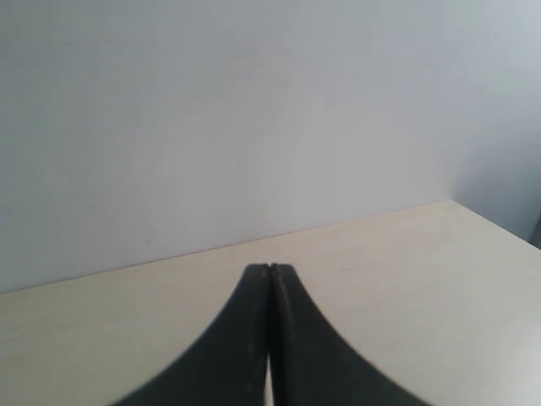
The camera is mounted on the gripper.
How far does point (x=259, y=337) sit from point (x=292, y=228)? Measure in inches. 30.2 inches
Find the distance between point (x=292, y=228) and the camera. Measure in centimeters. 84.3 centimeters
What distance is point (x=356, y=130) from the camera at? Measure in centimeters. 79.7 centimeters
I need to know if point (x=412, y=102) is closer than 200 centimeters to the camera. yes
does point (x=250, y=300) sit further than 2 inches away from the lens yes
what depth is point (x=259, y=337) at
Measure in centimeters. 8.0 centimeters
